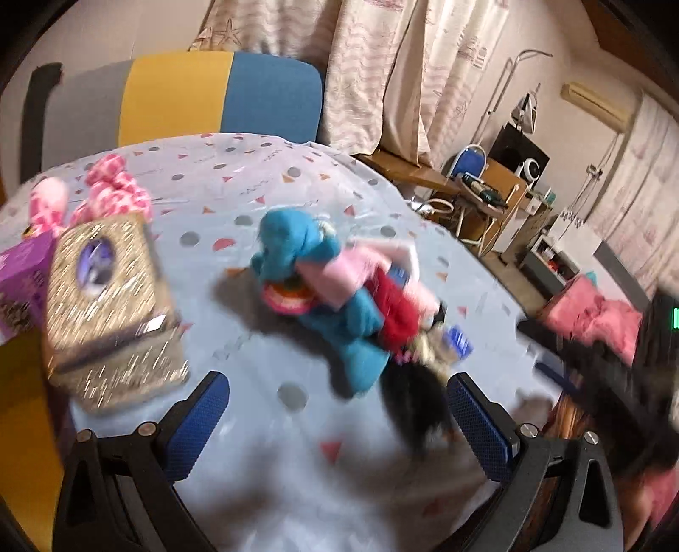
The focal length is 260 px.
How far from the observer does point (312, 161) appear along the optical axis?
23.67 inches

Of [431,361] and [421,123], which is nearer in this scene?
[431,361]

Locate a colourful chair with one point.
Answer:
[178, 94]

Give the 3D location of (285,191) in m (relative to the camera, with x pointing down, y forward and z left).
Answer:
(-0.215, 0.496, 0.106)

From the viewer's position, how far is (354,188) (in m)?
0.607

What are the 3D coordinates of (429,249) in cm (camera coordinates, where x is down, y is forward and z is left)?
(-10.6, 55.1, -20.6)

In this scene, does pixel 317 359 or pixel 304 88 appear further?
pixel 304 88

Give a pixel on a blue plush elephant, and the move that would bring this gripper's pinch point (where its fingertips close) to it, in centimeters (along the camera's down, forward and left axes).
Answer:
(314,272), offset (-5.6, 9.9, 2.0)

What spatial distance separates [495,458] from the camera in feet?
0.198

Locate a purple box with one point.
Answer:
(21, 272)

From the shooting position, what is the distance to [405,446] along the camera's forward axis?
22.9 cm

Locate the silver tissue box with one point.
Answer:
(110, 306)

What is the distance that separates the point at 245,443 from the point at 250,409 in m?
0.035

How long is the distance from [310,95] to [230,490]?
3.575 feet

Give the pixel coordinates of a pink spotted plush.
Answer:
(115, 195)

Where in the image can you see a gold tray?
[21,425]

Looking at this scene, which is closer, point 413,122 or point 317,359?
point 317,359

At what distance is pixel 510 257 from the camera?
7.246ft

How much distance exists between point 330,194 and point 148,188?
400 millimetres

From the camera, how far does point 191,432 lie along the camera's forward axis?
72 mm

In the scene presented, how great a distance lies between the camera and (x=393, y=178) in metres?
0.881

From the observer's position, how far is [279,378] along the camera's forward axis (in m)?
0.251

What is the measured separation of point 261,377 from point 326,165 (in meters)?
0.558
